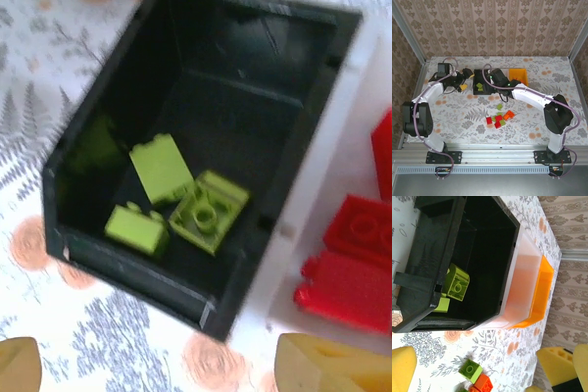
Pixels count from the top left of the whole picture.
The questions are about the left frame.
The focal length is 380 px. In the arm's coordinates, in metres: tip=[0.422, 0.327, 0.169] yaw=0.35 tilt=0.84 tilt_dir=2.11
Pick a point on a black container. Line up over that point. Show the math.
Black container: at (249, 51)
Spot straight below the gripper: (207, 356)
Gap right in the picture ≈ 0.042 m
Gap up in the picture ≈ 0.179 m
Picture right, in the arm's axes = (cos(yaw), sin(yaw)) = (cos(0.35), sin(0.35)) = (0.939, 0.343)
Picture up, in the arm's axes = (-sin(yaw), cos(yaw)) = (-0.343, 0.939)
Move = gap right × picture right + gap up × picture up = 0.042 × (0.939, 0.343) + 0.179 × (-0.343, 0.939) = (-0.022, 0.182) m
New position = tip + move = (0.422, 0.327) + (-0.022, 0.182) = (0.400, 0.509) m
Length of the move = √((-0.022)² + 0.182²) = 0.183 m
Lined up already (within 0.02 m)? 0.183 ≥ 0.02, so no
